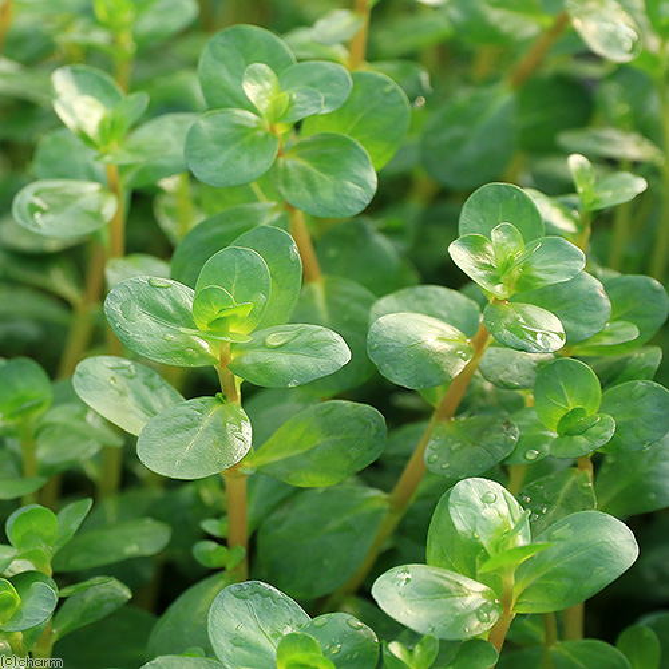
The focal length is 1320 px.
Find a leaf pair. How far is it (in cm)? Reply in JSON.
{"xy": [495, 554], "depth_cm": 16.5}
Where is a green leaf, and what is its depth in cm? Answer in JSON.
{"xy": [323, 444], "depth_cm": 19.0}
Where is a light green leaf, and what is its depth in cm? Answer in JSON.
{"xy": [196, 439], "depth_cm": 17.2}
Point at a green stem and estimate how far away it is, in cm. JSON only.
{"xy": [416, 467], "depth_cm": 19.9}
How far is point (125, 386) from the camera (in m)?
0.19
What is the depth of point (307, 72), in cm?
20.4
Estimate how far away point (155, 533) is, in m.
0.21
